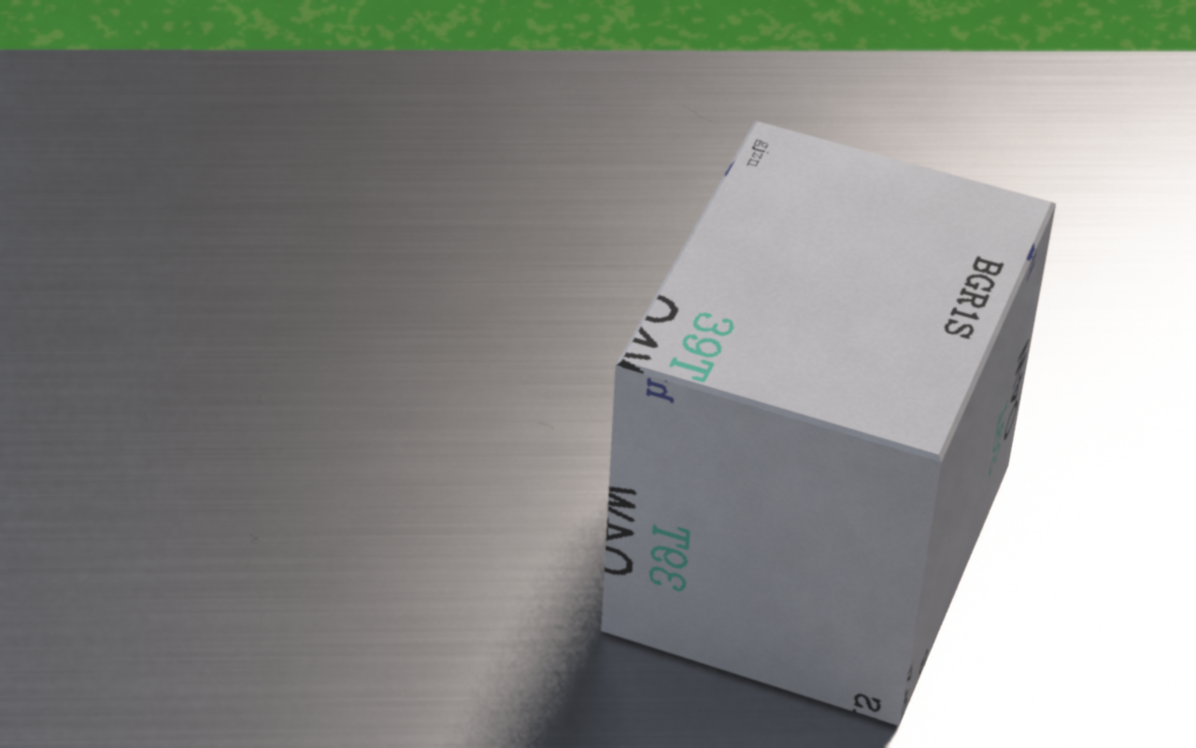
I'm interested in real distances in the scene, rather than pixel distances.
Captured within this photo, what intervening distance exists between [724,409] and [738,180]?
0.057 metres

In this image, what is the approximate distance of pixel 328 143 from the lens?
69.2 cm

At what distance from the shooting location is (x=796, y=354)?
0.545m

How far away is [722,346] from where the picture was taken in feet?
1.791

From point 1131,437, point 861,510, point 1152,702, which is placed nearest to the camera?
point 861,510

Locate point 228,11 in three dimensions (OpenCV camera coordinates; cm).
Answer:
(-25.6, -25.1, 216.4)

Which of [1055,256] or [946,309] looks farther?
[1055,256]

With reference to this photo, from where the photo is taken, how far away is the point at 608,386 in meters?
0.640

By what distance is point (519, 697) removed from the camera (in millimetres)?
579

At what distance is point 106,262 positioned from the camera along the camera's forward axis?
2.171ft

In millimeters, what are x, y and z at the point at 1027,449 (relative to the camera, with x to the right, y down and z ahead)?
(87, 15, 631)

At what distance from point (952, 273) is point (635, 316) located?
0.109 meters

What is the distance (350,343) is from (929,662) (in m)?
0.141

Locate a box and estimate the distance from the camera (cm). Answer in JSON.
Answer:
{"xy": [820, 418], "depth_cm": 53.4}

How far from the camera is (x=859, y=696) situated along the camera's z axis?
57.5 cm

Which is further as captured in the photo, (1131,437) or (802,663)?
(1131,437)

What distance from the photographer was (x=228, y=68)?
0.710 m

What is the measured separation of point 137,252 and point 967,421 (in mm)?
204
